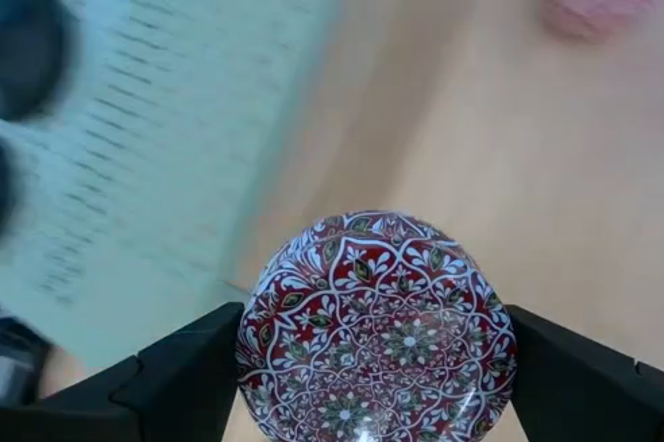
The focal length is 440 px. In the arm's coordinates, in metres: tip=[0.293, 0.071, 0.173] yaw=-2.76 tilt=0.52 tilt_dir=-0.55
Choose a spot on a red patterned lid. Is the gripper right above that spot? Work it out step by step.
Red patterned lid: at (375, 344)
Spot straight below the gripper: (368, 323)
Error right in the image ~ 0.006 m
Error up in the image ~ -0.003 m
Image right, in the arm's axes = (cos(yaw), sin(yaw)) = (cos(-2.76), sin(-2.76)) = (-0.928, -0.372)
Image up, in the arm's axes = (-sin(yaw), cos(yaw)) = (0.372, -0.928)
Move = error right * image right + error up * image up = 0.006 * (-0.928, -0.372) + (-0.003) * (0.372, -0.928) = (-0.007, 0.001) m
New position = tip + move = (0.293, 0.071) + (-0.007, 0.001) = (0.286, 0.072) m
Distance to move = sqrt((-0.007)**2 + 0.001**2) = 0.007 m
Lined up (within 0.02 m)? 0.007 < 0.02, so yes
